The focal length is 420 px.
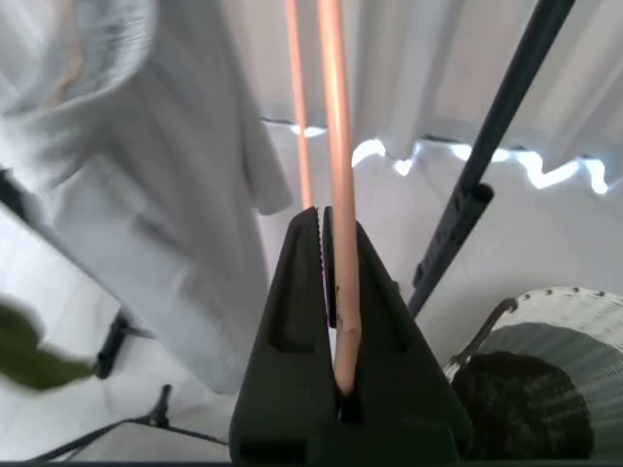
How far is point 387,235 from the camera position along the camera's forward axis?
127.8 cm

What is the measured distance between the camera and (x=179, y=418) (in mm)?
1049

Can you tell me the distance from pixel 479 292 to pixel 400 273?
0.217 metres

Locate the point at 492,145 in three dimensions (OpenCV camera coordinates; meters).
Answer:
(0.174, -0.085, 0.420)

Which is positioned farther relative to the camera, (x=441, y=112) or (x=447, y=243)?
(x=441, y=112)

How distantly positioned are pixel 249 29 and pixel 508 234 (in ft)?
3.093

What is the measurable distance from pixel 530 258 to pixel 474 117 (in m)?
0.444

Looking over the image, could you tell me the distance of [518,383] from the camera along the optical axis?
1016mm

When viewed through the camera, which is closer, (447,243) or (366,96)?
(447,243)

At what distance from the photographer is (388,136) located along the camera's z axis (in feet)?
4.394

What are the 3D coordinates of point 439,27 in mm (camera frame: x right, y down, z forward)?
(298, -483, 1005)

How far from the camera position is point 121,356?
112.3cm

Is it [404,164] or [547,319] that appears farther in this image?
[404,164]

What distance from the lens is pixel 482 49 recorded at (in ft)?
3.589

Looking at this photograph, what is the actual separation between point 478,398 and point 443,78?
0.838 m

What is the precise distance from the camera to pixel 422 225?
1.290 m

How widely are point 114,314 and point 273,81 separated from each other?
84.7 centimetres

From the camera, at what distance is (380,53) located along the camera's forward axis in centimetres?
111.2

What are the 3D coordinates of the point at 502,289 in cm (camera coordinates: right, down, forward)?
(52.1, 15.4, 118.9)

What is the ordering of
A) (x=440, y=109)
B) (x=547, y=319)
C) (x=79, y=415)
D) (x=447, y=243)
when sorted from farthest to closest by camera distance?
(x=440, y=109) → (x=79, y=415) → (x=547, y=319) → (x=447, y=243)

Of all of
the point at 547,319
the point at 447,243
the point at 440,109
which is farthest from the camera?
the point at 440,109

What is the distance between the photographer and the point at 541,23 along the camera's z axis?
30.9 centimetres

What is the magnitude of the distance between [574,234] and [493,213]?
22.6cm
